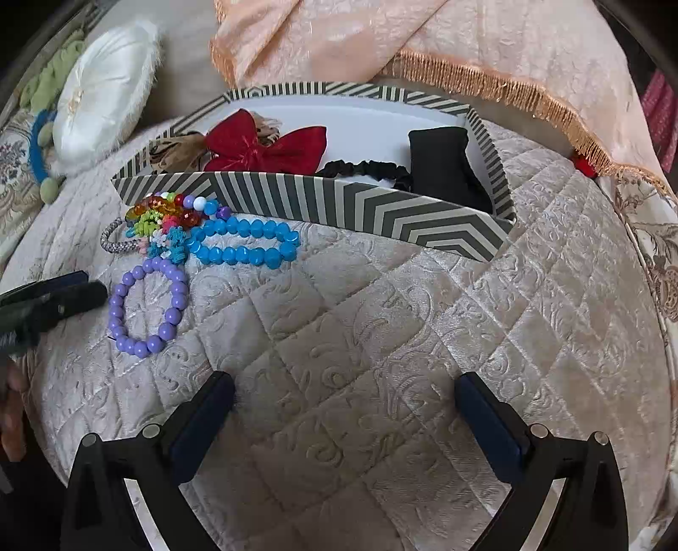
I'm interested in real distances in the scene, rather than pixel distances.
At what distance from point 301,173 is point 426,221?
99 millimetres

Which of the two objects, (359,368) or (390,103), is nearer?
(359,368)

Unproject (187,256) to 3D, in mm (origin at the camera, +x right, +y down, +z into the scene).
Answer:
(-100, -29, 146)

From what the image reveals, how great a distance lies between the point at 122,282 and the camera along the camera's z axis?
0.439ft

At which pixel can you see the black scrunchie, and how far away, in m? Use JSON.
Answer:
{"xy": [365, 168], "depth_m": 0.175}

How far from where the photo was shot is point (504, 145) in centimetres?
23.9

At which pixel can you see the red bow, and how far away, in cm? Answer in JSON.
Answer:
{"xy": [263, 148], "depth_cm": 17.0}

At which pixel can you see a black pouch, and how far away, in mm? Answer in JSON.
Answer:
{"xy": [441, 157], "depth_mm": 152}

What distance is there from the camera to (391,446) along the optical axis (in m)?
0.093

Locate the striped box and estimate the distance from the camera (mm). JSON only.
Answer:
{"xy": [339, 204], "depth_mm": 135}

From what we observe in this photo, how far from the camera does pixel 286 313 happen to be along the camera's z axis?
0.126m

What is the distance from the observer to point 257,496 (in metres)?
0.080

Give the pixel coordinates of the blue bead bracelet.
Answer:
[246, 242]

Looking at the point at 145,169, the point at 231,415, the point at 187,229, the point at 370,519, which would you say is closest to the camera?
the point at 370,519

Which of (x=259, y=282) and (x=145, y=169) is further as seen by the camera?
(x=145, y=169)

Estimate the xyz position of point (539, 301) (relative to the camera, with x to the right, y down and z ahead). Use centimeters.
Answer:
(12.3, 0.1, 12.9)

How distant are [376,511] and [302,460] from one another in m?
0.037

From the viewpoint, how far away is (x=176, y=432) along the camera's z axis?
0.063 meters

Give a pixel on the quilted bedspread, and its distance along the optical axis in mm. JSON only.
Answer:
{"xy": [382, 339], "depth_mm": 119}

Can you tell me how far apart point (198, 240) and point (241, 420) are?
116 millimetres

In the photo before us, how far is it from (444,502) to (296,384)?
0.272ft

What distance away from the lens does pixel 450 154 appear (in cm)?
15.1

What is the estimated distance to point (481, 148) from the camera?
0.594ft
